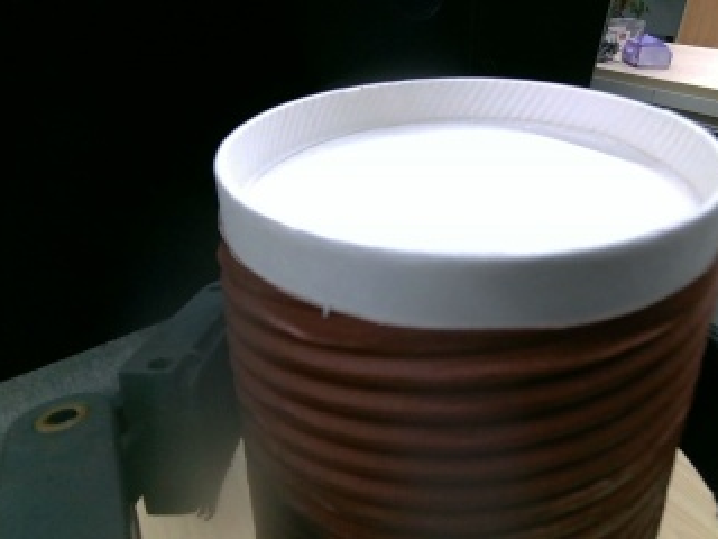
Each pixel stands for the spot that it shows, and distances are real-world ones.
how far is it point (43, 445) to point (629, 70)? 1.63 meters
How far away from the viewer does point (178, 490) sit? 0.07 meters
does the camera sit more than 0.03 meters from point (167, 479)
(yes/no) yes
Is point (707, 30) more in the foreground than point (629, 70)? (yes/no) no
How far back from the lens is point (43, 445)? 0.06 meters
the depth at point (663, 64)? 1.36 meters
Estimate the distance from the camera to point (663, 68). 1.35 meters
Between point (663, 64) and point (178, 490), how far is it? 1.71 meters
